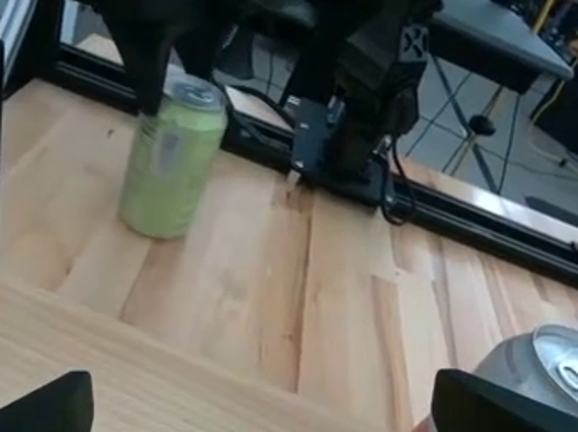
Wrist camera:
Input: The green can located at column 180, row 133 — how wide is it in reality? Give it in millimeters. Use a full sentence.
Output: A gripper closing on the green can located at column 180, row 133 needs an opening of about 63 mm.
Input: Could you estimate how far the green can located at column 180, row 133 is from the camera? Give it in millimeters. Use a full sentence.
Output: From the look of it, the green can located at column 180, row 133 is 406 mm from the camera.
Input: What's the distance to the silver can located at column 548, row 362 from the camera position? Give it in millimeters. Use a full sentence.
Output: The picture puts the silver can located at column 548, row 362 at a depth of 221 mm.
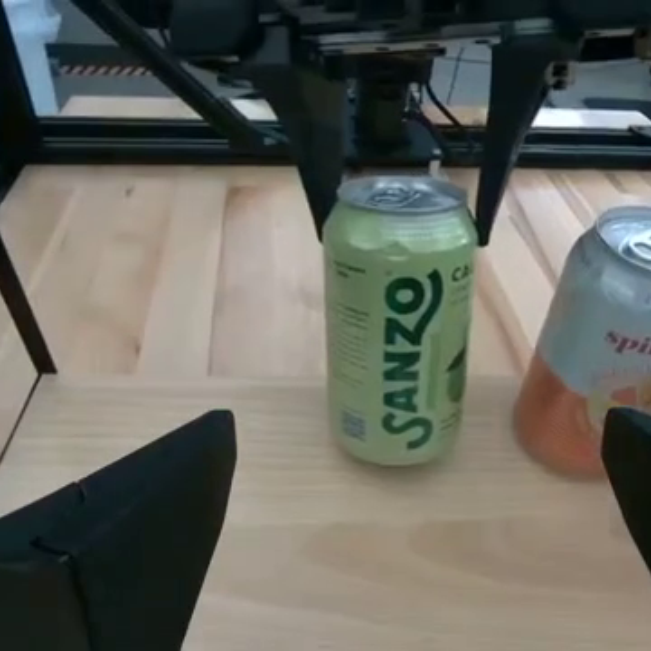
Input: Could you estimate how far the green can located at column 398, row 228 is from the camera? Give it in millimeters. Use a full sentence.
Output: From the look of it, the green can located at column 398, row 228 is 229 mm from the camera.
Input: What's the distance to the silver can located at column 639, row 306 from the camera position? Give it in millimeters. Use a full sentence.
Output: The picture puts the silver can located at column 639, row 306 at a depth of 232 mm.
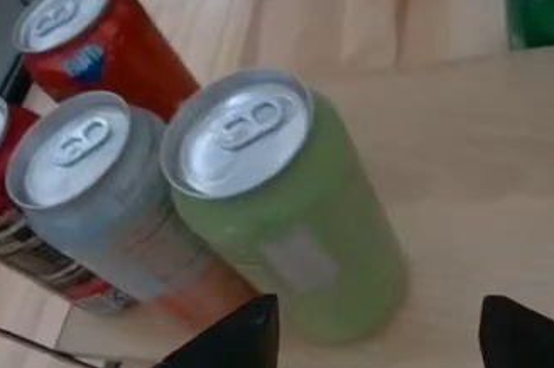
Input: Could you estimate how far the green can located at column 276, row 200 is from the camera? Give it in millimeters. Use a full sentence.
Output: From the look of it, the green can located at column 276, row 200 is 167 mm from the camera.
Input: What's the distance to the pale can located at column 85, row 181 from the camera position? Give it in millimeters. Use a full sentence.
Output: The picture puts the pale can located at column 85, row 181 at a depth of 184 mm.
